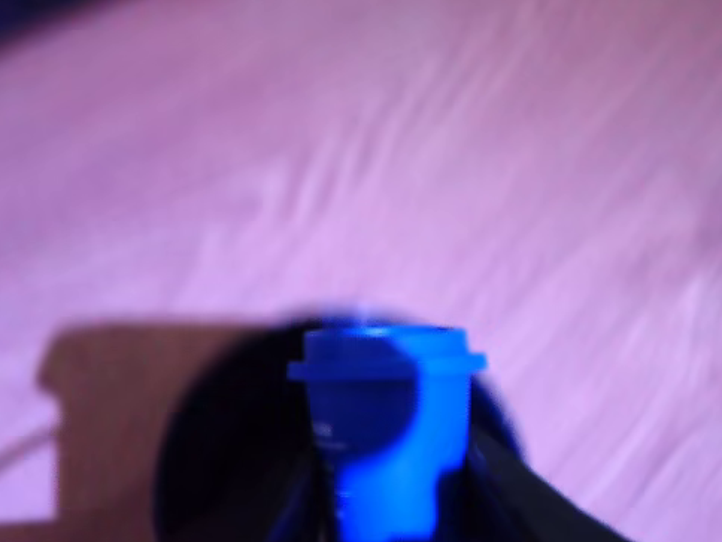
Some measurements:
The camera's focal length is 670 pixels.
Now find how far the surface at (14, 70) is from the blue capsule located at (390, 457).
10.6 in.
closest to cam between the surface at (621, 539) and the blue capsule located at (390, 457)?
The surface at (621, 539).
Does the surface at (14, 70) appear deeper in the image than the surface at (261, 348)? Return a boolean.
True
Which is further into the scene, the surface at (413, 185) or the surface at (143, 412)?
The surface at (413, 185).
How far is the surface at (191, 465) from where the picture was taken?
5.8 in.
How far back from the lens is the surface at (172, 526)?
5.5 in.
